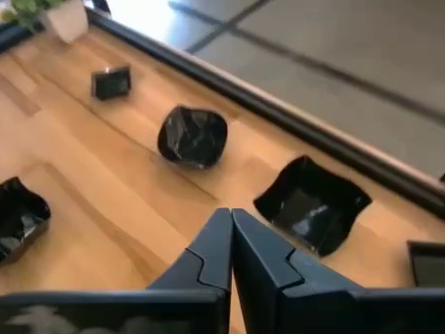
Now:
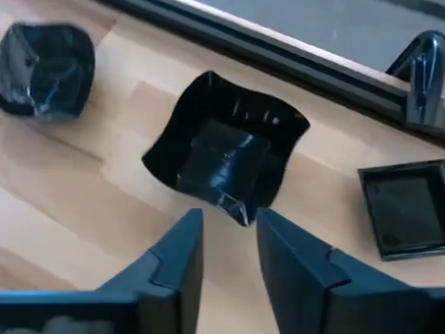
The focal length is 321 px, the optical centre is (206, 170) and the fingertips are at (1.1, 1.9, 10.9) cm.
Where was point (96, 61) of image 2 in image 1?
[227, 137]
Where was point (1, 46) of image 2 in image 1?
[170, 118]
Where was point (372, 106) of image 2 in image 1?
[422, 200]
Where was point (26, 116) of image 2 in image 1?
[172, 163]
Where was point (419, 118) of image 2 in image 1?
out of view
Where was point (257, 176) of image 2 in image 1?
[328, 233]
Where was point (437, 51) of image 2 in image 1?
out of view
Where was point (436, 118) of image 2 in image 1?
out of view
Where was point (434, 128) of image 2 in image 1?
out of view
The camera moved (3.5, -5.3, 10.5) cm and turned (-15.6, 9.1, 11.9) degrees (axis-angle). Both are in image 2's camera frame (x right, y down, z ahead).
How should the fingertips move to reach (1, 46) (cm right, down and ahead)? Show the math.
Same point in image 1: (170, 118)
Lens distortion: small
With the camera's turn undone = (170, 118) rotated by (15.6, -9.1, -11.9) degrees = (90, 34)
Shift in x = 90 - 1 = 89 px
Pixels from centre = 90 - 206 = -116 px
Depth = (focal length * move right - pixels from centre * move ahead) / shift = (321 * 3.5 - (-116) * 10.5) / 89 = (1123.5 - (-1218)) / 89 = 2341.5 / 89 = 26.3 cm
Right of the camera: about -17.1 cm
Down from the camera: about -10.3 cm
Offset = (right, down, depth) - fingertips = (-17.1, -10.3, 26.3) - (1.1, 1.9, 10.9) = (-18.2, -12.2, 15.4) cm
Would closing now pinch that exact spot? no
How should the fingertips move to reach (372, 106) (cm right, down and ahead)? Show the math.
Same point in image 1: (422, 200)
Lens distortion: small
With the camera's turn undone = (422, 200) rotated by (15.6, -9.1, -11.9) degrees = (352, 76)
Shift in y = 76 - 106 = -30 px
Pixels from centre = 76 - 170 = -94 px
Depth = (focal length * move down - pixels from centre * move ahead) / shift = (321 * (-5.3) - (-94) * 10.5) / (-30) = (-1701.3 - (-987)) / (-30) = -714.3 / (-30) = 23.8 cm
Right of the camera = (x - centre x) * depth / focal length = (372 - 206) * 23.8 / 321 = 12.3 cm
Down from the camera = (y - centre y) * depth / focal length = (106 - 170) * 23.8 / 321 = -4.7 cm
Offset = (right, down, depth) - fingertips = (12.3, -4.7, 23.8) - (1.1, 1.9, 10.9) = (11.2, -6.6, 12.9) cm
Would closing now pinch that exact spot? no
